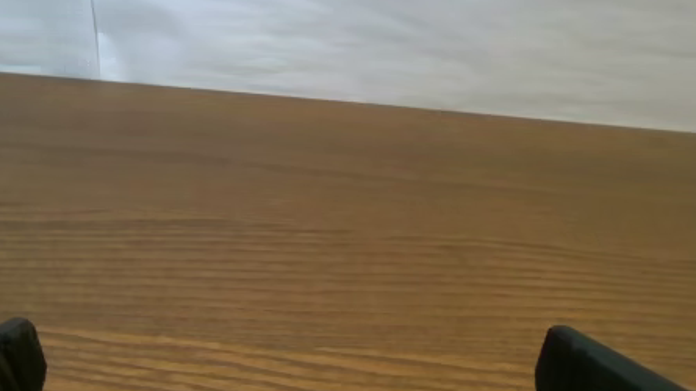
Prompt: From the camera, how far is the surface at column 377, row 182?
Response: approximately 49.2 centimetres

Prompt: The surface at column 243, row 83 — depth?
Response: approximately 61.8 centimetres

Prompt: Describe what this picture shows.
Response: A brown wood-grain surface fills most of the view, with a pale, whitish area beyond its far edge and two dark gripper tips at the bottom corners.

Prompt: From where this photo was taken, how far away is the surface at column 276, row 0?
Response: approximately 56.6 centimetres

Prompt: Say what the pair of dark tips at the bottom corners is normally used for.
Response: They are normally used for gripping and picking up objects.

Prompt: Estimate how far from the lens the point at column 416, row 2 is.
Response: approximately 58.1 centimetres

